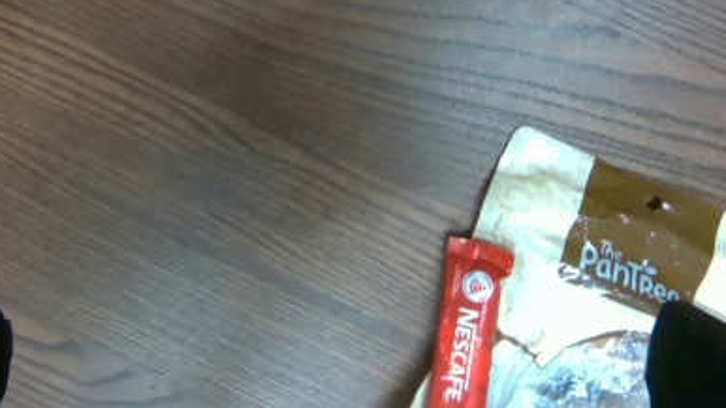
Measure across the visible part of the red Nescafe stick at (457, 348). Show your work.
True size ≈ 2.7 cm
Edges: (436, 345), (490, 353)
Apparent size = √((490 - 436)² + (353 - 345)²) = 55 px
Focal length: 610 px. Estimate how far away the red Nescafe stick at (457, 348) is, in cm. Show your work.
Distance from the camera = focal length × true size / apparent size = 610 × 2.7 / 55 = 29.9 cm
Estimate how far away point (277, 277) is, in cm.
33.5
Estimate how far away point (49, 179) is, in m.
0.337
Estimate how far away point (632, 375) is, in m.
0.308
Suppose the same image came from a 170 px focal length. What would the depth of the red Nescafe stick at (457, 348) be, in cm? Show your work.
Distance from the camera = focal length × true size / apparent size = 170 × 2.7 / 55 = 8.3 cm
